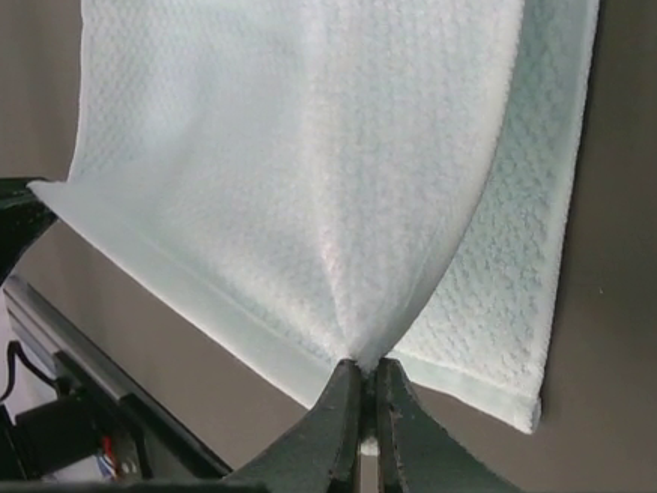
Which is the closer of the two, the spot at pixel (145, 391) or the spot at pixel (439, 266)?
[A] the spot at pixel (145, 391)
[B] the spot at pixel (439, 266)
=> B
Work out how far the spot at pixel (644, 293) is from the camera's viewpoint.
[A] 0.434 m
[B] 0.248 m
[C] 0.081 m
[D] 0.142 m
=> D
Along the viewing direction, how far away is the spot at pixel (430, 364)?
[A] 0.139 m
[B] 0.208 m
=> B
